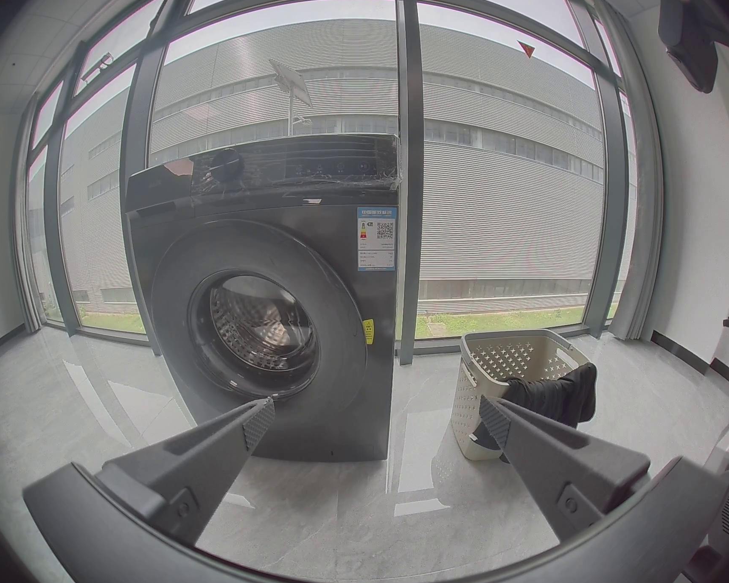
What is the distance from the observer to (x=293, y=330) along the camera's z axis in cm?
48.6

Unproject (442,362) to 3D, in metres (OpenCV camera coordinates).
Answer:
(0.402, 0.366, 1.067)

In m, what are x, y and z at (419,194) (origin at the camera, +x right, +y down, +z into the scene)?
(0.217, -0.383, 0.813)

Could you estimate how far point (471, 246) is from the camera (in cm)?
102.8

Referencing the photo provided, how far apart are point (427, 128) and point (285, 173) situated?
2.853ft

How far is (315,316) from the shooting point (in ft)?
1.252

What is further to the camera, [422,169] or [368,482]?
[422,169]

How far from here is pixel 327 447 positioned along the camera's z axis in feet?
1.748

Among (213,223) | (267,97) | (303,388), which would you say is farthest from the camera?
(267,97)

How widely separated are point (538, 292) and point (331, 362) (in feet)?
4.423

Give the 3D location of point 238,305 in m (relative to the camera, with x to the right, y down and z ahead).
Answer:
(-0.288, 0.032, 0.463)

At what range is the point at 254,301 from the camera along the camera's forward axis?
1.499ft

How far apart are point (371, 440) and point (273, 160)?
0.677m

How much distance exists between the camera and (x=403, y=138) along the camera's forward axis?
780 millimetres

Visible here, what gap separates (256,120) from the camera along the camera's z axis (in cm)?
81.0

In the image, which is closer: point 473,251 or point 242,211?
point 242,211

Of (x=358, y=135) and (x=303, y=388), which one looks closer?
(x=358, y=135)

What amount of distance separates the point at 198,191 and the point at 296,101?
84.2cm

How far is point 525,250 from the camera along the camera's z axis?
3.420ft

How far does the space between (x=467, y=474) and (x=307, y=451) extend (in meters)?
0.479

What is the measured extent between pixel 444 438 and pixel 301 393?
0.533 meters

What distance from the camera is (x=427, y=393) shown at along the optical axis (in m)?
0.860

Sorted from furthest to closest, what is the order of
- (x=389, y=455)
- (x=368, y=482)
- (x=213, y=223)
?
(x=389, y=455), (x=368, y=482), (x=213, y=223)
